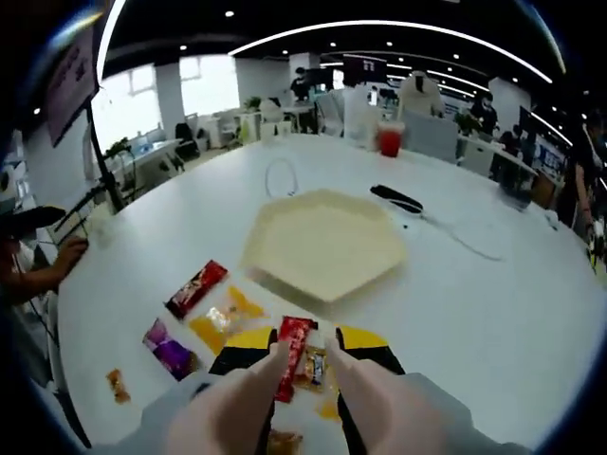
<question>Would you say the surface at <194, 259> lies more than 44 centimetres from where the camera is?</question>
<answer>no</answer>
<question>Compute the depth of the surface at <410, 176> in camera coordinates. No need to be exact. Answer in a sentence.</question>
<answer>I'd say 49 centimetres.</answer>
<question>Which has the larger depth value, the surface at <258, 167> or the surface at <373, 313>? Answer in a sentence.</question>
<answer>The surface at <258, 167> is more distant.</answer>
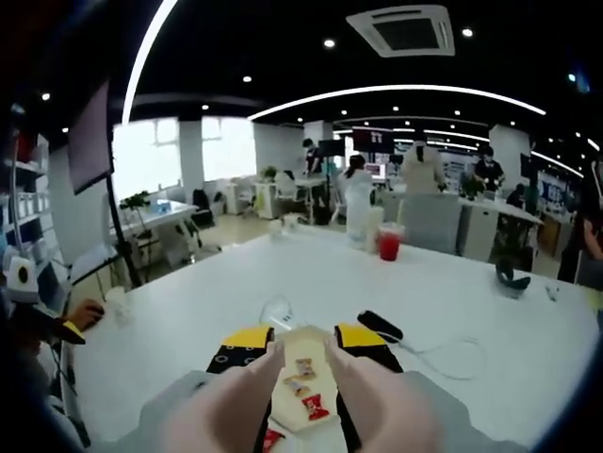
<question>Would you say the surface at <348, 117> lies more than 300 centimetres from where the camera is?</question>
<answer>yes</answer>
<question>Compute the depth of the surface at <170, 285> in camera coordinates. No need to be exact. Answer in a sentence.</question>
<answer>I'd say 55 centimetres.</answer>
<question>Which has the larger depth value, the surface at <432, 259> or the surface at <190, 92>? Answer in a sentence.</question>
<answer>The surface at <190, 92> is more distant.</answer>
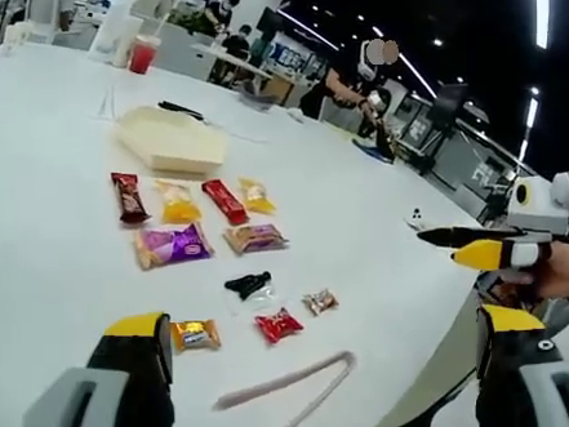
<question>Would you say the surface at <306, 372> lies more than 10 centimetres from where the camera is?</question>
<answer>yes</answer>
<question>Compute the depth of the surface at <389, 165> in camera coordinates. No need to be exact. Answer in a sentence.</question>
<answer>I'd say 141 centimetres.</answer>
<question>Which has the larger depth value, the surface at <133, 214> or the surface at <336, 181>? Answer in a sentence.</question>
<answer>The surface at <336, 181> is more distant.</answer>
